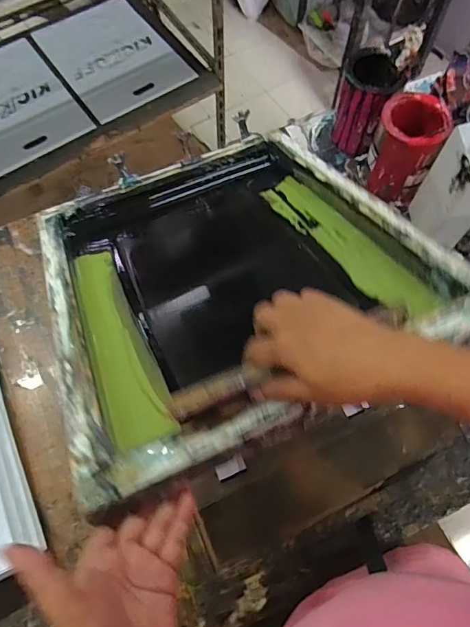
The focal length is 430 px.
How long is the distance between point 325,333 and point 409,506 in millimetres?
422

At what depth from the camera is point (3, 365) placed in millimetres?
717

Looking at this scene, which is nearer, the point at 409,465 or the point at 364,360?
the point at 364,360

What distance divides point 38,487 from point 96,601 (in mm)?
369

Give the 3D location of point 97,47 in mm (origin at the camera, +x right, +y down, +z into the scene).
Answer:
(-457, -890, 1501)

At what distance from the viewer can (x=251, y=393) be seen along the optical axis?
0.394 meters

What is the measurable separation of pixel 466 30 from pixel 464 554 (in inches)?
86.74

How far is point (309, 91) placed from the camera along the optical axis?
2148mm

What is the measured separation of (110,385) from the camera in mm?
510

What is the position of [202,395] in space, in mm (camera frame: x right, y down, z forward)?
(-28, 71, 374)

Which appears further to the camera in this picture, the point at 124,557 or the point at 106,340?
the point at 106,340

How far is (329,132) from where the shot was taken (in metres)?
0.885

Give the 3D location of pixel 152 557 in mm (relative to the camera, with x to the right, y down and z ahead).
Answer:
(-70, 207, 366)

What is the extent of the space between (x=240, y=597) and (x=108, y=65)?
1556mm

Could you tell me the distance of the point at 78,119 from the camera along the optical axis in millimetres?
1398

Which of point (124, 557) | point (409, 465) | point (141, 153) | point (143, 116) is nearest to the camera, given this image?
point (124, 557)

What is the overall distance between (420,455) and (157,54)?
1482mm

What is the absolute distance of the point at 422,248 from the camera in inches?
20.10

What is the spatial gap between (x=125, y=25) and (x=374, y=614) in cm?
181.1

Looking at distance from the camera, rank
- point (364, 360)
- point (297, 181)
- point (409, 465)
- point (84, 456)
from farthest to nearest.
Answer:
point (297, 181)
point (409, 465)
point (84, 456)
point (364, 360)

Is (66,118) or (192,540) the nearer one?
(192,540)

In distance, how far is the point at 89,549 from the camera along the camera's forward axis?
0.361m

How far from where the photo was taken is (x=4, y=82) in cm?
145.2
